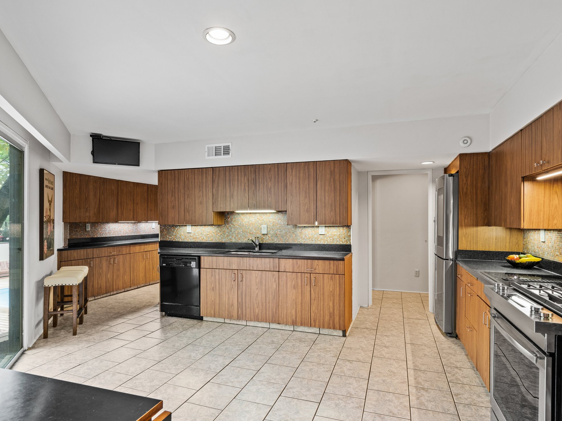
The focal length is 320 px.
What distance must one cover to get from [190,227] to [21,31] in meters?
3.50

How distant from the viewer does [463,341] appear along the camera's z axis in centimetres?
330

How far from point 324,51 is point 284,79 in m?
0.54

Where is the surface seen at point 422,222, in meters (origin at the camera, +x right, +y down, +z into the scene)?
(2.65, 0.23, 5.99)

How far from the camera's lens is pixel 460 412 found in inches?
89.4

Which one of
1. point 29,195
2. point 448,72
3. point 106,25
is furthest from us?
point 29,195

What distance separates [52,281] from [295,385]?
3085 millimetres

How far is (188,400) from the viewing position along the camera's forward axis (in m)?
2.49

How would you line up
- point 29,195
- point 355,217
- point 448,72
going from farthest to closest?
point 355,217 → point 29,195 → point 448,72

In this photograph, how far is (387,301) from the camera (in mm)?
5428

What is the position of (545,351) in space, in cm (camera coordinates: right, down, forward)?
(119, 64, 141)

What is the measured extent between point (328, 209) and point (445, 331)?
2035 mm

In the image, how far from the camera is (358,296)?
16.4ft

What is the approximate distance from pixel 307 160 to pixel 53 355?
11.8ft

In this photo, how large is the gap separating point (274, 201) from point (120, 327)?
2.63m

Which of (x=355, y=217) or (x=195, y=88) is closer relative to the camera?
(x=195, y=88)

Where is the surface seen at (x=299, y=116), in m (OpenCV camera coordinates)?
(0.22, -1.09, 3.81)

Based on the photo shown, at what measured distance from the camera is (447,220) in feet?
12.1

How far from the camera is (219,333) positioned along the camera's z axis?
403 cm

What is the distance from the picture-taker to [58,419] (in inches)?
32.7

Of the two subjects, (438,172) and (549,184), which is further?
(438,172)

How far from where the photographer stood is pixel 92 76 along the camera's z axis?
2.77 metres

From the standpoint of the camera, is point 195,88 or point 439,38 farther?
point 195,88
